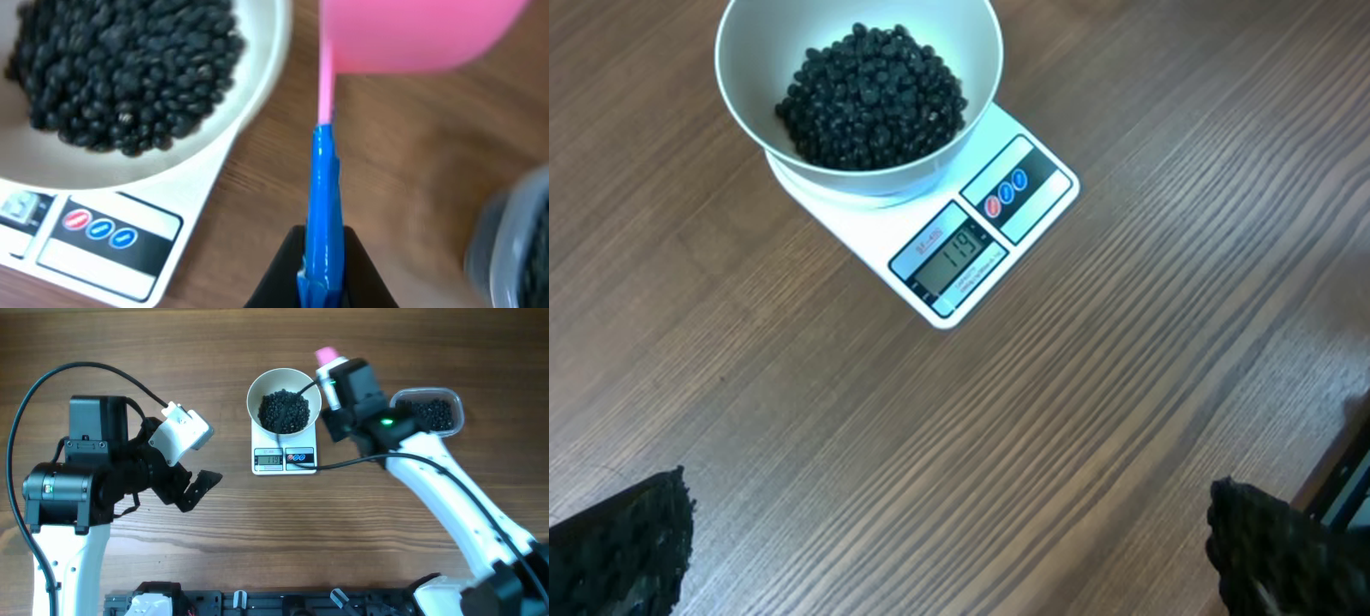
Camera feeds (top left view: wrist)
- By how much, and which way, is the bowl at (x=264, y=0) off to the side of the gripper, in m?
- 0.032 m left
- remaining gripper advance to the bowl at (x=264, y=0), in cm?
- approximately 14.0 cm
